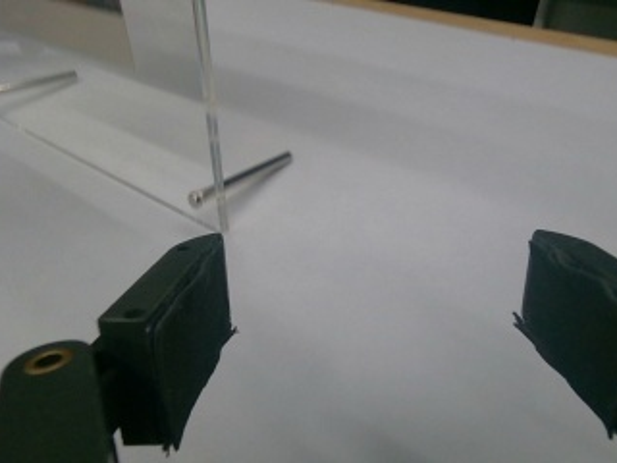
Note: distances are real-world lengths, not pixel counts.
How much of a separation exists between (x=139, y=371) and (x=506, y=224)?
0.183m

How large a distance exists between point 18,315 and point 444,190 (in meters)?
0.204

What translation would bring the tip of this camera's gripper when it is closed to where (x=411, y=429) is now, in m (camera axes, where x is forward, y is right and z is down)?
(0.023, 0.016, 0.058)

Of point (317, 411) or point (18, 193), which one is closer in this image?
point (317, 411)

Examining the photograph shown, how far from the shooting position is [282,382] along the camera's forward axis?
15.0cm

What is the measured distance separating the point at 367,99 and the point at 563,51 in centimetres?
19.5

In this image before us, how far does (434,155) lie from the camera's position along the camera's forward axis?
0.801ft

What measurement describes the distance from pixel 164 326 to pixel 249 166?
187 millimetres

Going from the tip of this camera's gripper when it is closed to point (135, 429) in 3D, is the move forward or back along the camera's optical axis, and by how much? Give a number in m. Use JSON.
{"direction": "back", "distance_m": 0.043}

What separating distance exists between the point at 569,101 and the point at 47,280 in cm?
33.3

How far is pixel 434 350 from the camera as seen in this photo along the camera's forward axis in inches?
6.06

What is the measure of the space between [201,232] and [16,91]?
237 mm

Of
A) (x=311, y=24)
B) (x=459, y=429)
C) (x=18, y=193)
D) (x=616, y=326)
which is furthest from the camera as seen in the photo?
(x=311, y=24)

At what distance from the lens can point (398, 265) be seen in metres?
0.185

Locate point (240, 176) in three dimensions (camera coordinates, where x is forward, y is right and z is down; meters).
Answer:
(0.233, -0.037, -0.030)

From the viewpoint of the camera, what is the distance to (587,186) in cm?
21.5

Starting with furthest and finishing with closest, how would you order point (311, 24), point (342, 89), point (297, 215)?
point (311, 24) > point (342, 89) > point (297, 215)

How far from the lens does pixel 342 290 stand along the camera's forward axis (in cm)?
17.8

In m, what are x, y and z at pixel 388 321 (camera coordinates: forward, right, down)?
(0.165, 0.032, 0.036)

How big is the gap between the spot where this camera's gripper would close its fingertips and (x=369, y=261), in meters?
0.078

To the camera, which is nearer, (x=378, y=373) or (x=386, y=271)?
(x=378, y=373)

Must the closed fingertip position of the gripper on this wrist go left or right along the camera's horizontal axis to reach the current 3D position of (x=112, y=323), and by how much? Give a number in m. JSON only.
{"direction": "left", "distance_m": 0.047}

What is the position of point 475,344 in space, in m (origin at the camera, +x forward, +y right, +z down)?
(0.154, 0.063, 0.043)

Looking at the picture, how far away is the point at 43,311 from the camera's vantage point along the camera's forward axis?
181 mm

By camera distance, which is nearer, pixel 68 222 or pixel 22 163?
pixel 68 222

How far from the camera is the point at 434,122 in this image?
272 millimetres

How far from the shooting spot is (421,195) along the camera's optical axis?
8.59 inches
